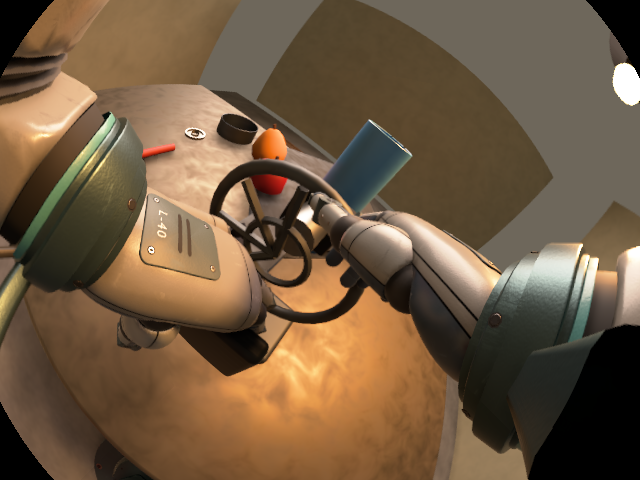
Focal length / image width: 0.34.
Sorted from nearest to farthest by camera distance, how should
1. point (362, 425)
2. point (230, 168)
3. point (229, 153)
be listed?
point (362, 425), point (230, 168), point (229, 153)

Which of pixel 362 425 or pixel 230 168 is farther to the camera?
pixel 230 168

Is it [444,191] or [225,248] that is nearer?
[225,248]

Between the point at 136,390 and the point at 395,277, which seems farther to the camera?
the point at 136,390

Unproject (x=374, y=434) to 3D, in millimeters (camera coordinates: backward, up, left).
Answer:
(-290, -378, -106)

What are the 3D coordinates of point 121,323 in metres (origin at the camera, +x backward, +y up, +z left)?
(-0.080, -0.048, 0.114)

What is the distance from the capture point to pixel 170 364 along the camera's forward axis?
0.213m

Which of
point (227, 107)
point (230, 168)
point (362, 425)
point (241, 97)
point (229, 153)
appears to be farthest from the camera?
point (241, 97)

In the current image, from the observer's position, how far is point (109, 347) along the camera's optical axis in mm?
166

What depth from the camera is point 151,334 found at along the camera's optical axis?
0.068 m

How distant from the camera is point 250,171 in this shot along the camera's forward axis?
199 millimetres

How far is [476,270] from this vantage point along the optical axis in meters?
0.056

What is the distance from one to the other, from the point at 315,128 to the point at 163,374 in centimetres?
414.0

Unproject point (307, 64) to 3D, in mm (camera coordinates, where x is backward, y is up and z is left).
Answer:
(-3091, 3267, 233)

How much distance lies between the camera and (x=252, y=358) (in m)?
0.113

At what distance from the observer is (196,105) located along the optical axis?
0.694 metres

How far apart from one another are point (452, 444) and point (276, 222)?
2526mm

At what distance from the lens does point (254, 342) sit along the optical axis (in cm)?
12.0

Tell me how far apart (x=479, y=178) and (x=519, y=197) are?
0.932 metres

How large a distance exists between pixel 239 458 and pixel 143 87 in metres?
1.262

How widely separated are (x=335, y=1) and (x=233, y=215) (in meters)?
4.736

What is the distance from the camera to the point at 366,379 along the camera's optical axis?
375mm

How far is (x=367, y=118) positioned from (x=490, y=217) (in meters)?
2.845
